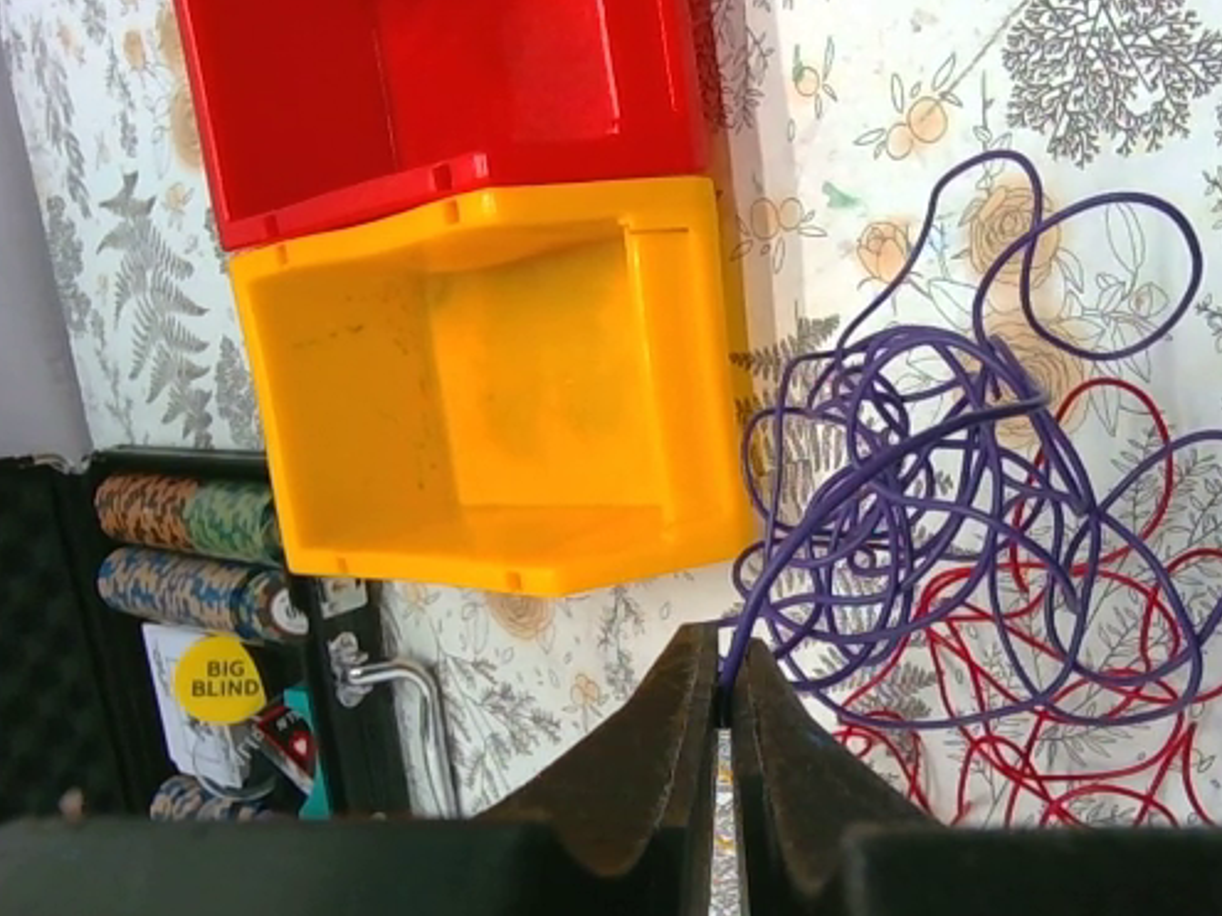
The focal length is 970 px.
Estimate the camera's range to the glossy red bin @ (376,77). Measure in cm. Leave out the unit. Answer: 38.5
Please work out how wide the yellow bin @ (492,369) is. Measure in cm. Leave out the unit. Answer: 11.8
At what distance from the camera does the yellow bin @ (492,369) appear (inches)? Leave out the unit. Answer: 15.5
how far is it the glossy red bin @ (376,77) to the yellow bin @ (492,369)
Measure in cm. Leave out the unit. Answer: 12.4
